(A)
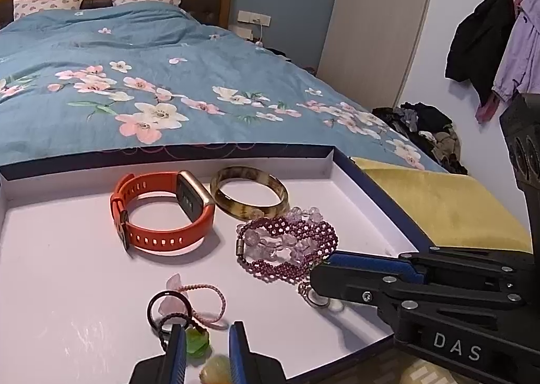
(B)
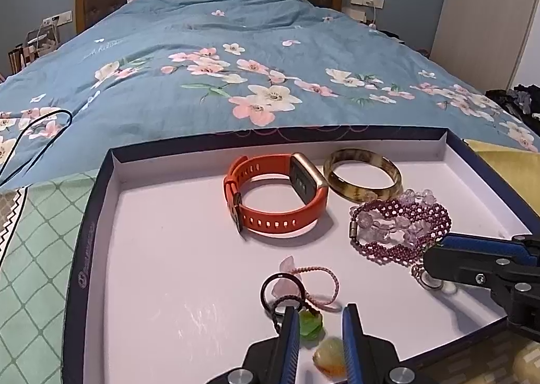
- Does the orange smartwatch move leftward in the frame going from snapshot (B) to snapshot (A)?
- Yes
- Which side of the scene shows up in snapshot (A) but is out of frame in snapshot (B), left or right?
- Right
